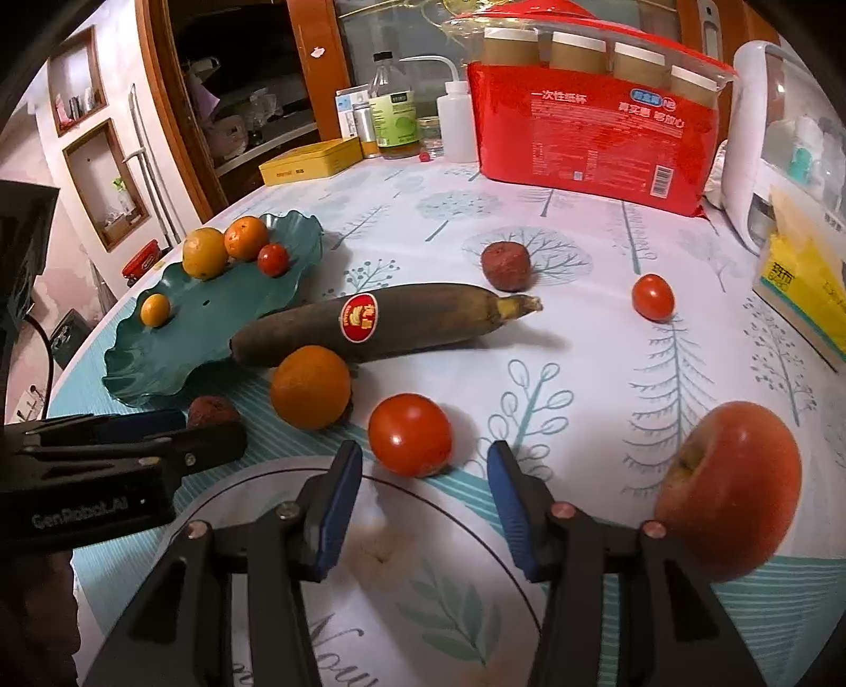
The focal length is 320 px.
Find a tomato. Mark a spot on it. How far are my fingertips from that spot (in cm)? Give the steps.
Where the fingertips would meet: at (427, 452), depth ~ 12.9 cm
Tomato: at (410, 435), depth ~ 11.6 cm
Forward = object depth - fingertip depth = 11.6 - 12.9 = -1.3 cm
Right of the fingertips ~ -0.6 cm
Down from the fingertips ~ -1.0 cm
Total distance = sqrt(forward**2 + right**2 + down**2) = sqrt((-1.3)**2 + (-0.6)**2 + (-1.0)**2) = 1.7 cm
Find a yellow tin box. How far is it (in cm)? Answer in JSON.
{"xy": [312, 161], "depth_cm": 43.2}
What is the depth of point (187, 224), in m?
1.059
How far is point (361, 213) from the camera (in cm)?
31.1
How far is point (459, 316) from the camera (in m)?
0.147
